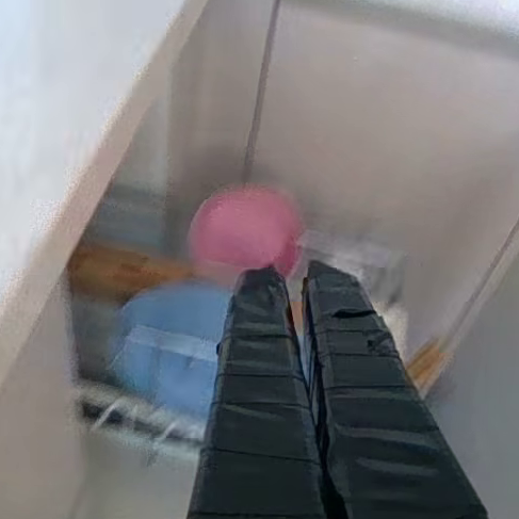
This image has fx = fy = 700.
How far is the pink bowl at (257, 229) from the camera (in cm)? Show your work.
Real size: about 11.5 cm
Edges: (192, 221), (301, 235)
Size in the image = sqrt((301 - 192)^2 + (235 - 221)^2) = 110 px
Depth = focal length * real size / size in the image = 700 * 11.5 / 110 = 73.2 cm
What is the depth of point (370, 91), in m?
0.70
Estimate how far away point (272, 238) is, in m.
0.73
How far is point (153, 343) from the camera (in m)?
0.68
